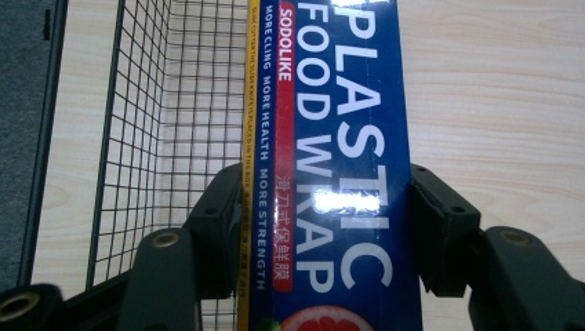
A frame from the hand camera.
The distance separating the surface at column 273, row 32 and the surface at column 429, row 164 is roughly 7.9 in.
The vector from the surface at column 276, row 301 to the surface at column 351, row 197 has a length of 1.4 in.
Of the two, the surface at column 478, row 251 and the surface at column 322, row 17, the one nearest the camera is the surface at column 478, row 251.
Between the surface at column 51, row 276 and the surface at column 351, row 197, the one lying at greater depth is the surface at column 51, row 276.
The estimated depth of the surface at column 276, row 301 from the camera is 3.0 in.
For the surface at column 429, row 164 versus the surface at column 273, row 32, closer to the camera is the surface at column 273, row 32.
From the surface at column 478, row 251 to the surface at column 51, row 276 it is 10.8 in.
